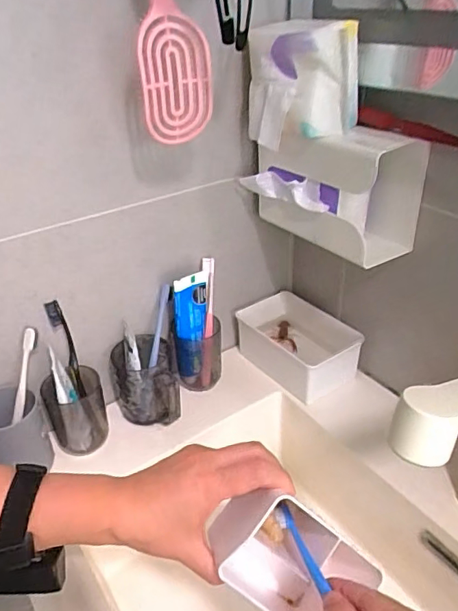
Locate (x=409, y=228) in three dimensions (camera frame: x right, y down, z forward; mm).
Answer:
(221, -95, 612)

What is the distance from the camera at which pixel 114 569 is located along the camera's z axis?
2.067ft

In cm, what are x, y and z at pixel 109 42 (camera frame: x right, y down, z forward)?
(-12.3, -27.1, 51.5)

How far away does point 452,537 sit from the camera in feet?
1.776

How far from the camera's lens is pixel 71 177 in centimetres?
54.3

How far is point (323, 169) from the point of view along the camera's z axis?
1.864 ft

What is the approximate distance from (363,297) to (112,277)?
353 mm

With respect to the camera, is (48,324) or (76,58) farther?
(48,324)

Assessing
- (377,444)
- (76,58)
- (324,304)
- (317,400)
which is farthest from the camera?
(324,304)

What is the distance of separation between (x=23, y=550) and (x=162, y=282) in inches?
14.66

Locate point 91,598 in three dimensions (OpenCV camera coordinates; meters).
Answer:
(-0.134, 0.286, 0.485)

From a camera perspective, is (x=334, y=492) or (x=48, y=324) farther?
(x=334, y=492)

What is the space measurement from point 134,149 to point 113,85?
0.228 ft

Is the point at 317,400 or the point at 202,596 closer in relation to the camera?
the point at 202,596

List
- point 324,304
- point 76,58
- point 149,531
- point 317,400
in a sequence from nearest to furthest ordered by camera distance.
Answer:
point 149,531 < point 76,58 < point 317,400 < point 324,304

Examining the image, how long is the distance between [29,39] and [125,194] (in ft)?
0.588

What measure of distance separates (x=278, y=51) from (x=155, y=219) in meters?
0.238

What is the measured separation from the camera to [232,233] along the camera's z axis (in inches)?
27.87

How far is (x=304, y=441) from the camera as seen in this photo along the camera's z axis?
0.697 metres

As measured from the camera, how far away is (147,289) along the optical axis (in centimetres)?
65.8

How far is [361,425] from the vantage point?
66.7 centimetres

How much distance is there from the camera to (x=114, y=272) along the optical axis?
0.621 meters

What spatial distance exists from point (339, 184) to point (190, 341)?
0.913 feet
